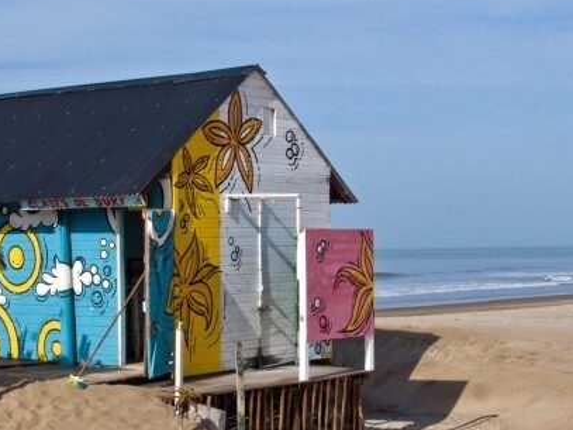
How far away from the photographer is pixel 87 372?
15297 mm

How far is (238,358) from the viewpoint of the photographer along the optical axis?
13.2 meters

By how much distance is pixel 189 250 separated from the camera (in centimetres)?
1575

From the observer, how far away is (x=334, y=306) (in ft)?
54.7

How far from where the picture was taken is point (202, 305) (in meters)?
16.0

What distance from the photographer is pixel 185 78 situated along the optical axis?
685 inches

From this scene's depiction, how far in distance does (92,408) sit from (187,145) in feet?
11.9

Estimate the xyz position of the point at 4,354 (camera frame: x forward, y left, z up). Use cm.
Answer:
(1654, 346, -171)

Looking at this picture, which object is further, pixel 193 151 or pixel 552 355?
pixel 552 355

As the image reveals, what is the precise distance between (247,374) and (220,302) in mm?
954

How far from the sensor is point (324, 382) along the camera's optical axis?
16.7 metres

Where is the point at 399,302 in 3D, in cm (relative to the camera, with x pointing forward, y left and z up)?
(4899, -398, -311)

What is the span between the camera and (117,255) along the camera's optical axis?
50.7 ft

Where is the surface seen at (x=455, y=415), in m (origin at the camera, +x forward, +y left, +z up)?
(19.89, -2.42, -2.89)

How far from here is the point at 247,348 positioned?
16838 millimetres

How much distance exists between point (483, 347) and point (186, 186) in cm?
817

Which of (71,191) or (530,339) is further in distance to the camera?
(530,339)

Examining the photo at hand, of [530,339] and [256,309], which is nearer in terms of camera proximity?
[256,309]

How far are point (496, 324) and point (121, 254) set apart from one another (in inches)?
548

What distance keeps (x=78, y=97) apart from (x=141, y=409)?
607 cm

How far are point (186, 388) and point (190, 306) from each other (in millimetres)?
1285
